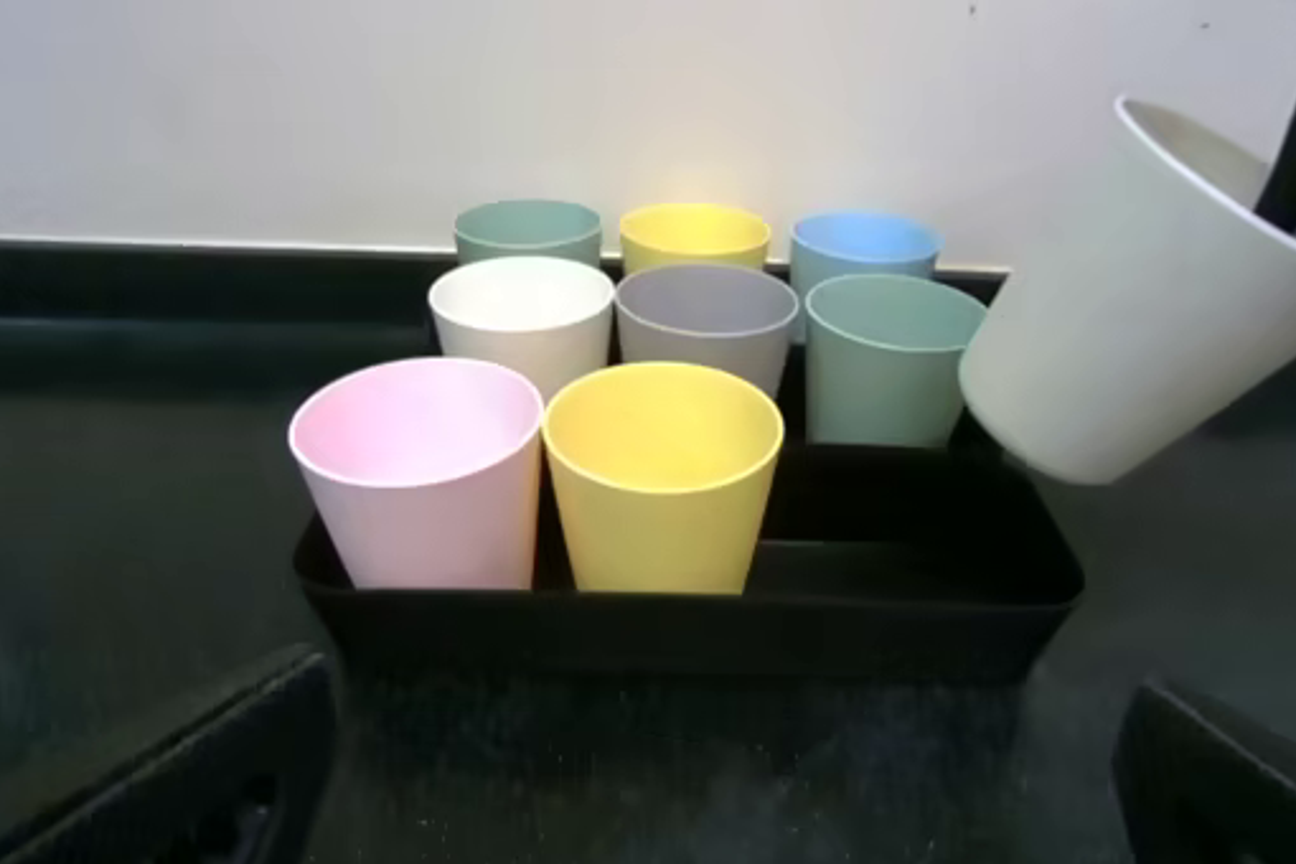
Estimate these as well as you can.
**Question:** If the pink cup at (415, 433) were stacked directly on top of the yellow cup at (664, 430), which way would the pink cup at (415, 433) have to shift sideways in the image: right or left?
(a) right
(b) left
**Answer:** a

**Question:** To tow the yellow cup at (664, 430) over to the mint cup at (890, 321), which way should the robot drag it, left or right?
(a) right
(b) left
**Answer:** a

